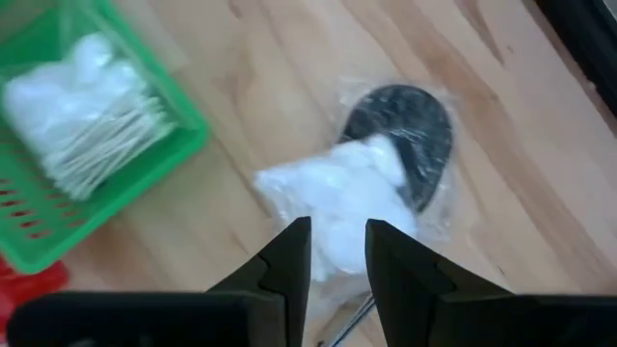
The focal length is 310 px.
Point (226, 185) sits 210 millimeters from the camera.
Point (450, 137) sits 213 millimeters from the camera.
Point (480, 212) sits 222 millimeters from the camera.
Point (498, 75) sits 225 millimeters from the camera.
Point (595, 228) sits 227 millimeters from the camera.
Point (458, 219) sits 221 millimeters from the camera.
